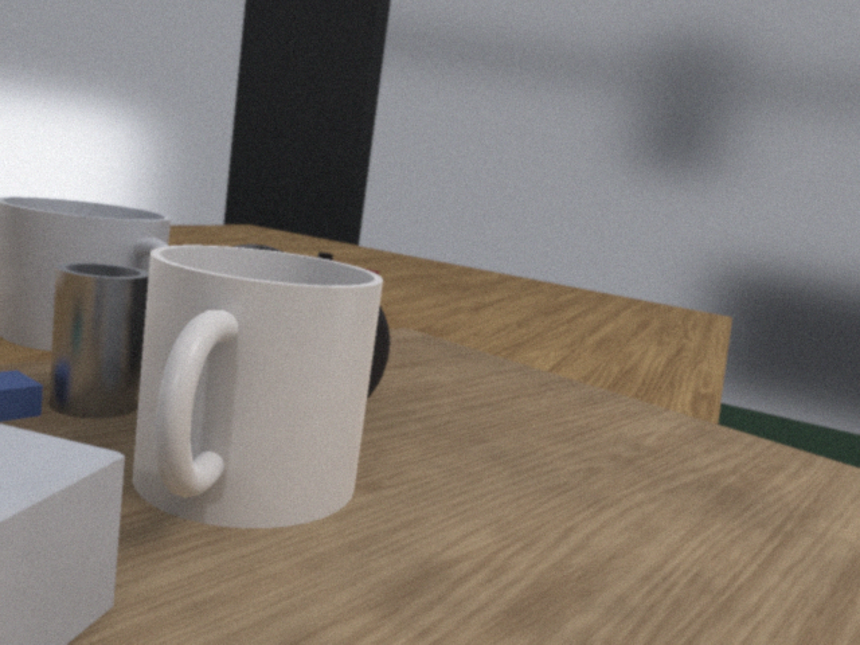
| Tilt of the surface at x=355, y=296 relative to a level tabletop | 90 degrees |
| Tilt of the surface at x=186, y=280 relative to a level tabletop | 90 degrees |
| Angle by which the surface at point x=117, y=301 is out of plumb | 0 degrees |
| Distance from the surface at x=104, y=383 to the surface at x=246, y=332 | 12.6 cm |
